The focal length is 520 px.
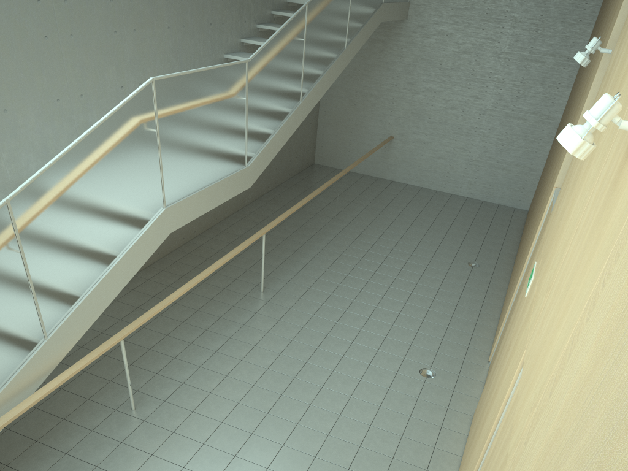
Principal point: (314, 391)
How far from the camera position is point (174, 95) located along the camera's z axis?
4319mm

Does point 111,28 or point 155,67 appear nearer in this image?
point 111,28

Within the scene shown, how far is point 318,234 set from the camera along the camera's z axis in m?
8.62

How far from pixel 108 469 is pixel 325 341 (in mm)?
2881

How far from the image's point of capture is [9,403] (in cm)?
369

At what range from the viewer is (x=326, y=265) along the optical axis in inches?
305

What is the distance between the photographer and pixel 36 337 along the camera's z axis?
376 centimetres

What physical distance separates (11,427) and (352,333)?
377cm

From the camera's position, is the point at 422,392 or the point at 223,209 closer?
the point at 422,392

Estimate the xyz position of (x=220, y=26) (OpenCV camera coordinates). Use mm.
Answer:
(-1267, -4949, 7056)

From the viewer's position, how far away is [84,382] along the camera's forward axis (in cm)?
523

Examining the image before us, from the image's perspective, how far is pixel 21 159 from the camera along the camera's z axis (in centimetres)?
493

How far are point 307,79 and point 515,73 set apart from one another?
4955 millimetres

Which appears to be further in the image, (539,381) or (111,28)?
(111,28)

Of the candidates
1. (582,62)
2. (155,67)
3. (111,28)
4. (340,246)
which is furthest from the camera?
(340,246)

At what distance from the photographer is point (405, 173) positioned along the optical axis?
11.0 meters

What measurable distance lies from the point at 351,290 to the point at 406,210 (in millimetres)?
3531

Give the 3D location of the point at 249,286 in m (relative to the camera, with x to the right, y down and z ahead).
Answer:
(-0.87, -1.42, 7.05)

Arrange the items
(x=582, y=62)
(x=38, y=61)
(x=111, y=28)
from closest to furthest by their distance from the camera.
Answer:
(x=582, y=62), (x=38, y=61), (x=111, y=28)

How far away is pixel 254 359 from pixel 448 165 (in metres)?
7.26

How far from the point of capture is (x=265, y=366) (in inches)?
225

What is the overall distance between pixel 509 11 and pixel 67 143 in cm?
788

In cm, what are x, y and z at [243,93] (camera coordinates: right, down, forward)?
(-72, -301, 526)
